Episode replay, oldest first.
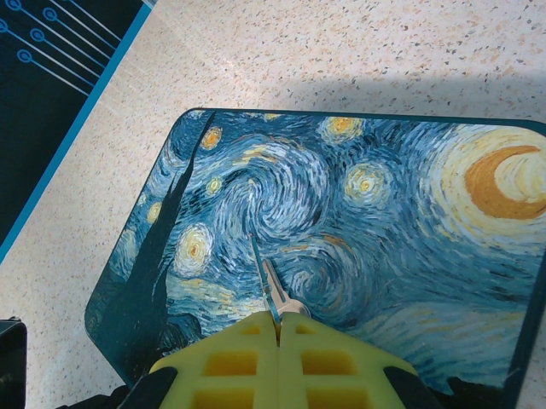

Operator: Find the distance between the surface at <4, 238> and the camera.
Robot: 21.5 inches.
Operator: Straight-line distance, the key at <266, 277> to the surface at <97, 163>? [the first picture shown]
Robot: 15.1 inches.
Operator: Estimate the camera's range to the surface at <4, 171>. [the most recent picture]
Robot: 20.5 inches.
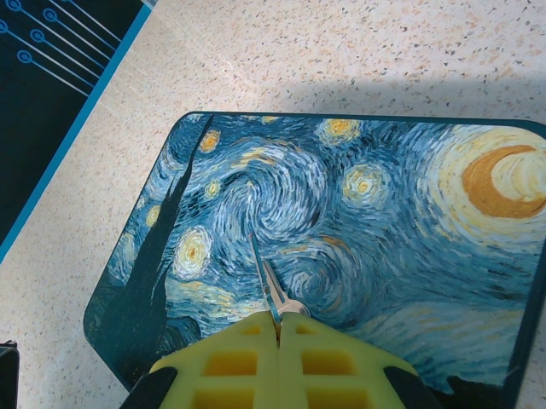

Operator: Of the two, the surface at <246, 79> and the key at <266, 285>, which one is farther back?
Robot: The surface at <246, 79>.
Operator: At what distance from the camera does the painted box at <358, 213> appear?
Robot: 3.9 inches.
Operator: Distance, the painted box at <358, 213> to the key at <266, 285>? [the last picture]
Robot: 1.5 inches.
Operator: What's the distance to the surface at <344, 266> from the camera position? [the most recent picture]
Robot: 3.8 inches.
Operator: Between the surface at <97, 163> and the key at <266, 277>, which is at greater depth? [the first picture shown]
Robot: The surface at <97, 163>.
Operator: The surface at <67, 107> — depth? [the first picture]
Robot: 21.7 inches.
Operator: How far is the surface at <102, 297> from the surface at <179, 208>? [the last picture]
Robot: 2.3 inches.
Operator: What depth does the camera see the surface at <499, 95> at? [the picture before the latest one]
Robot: 6.5 inches.
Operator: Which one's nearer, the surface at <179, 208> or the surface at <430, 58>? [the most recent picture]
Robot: The surface at <179, 208>.
